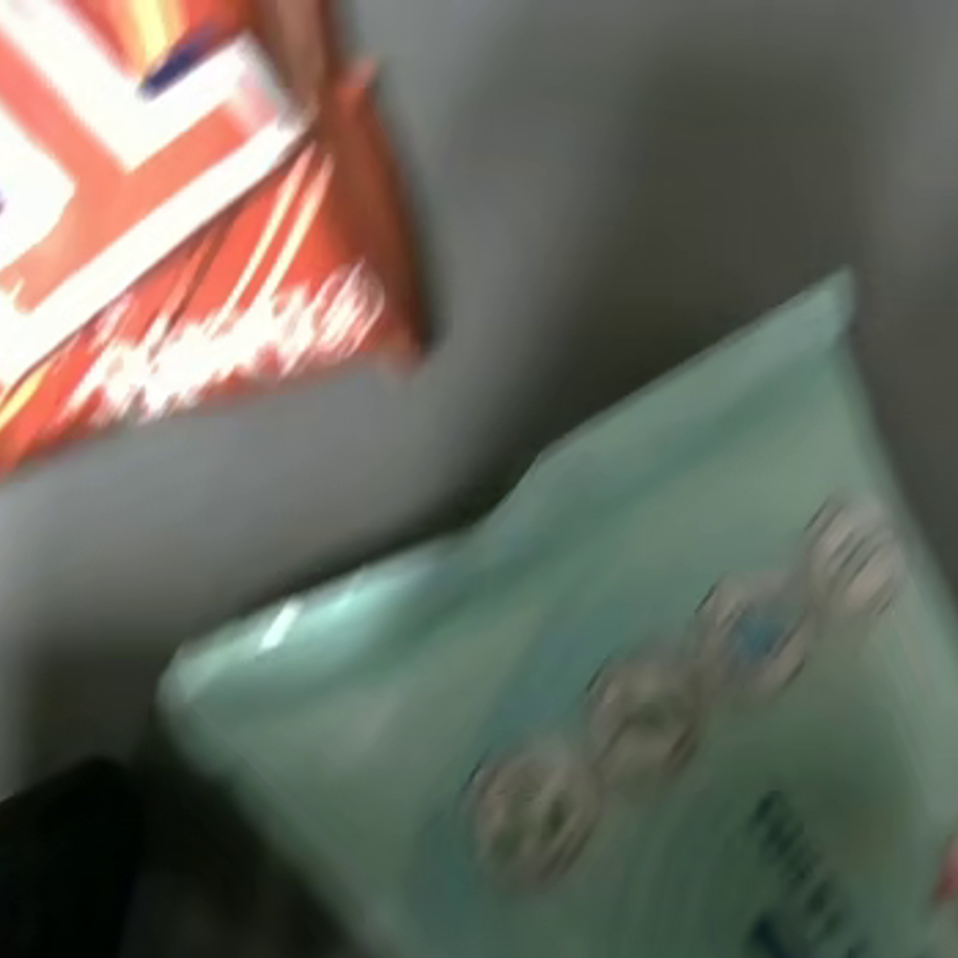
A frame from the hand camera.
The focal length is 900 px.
> Gripper stays still; the long red bar wrapper at x=37, y=209 moves. Left or right in the image to align?
right
> When the long red bar wrapper at x=37, y=209 is moved to the mint-green packet at x=610, y=742, is the motion up or down in the image?
down
> Horizontally, relative to the long red bar wrapper at x=37, y=209, is the mint-green packet at x=610, y=742 left or right in the picture?
right
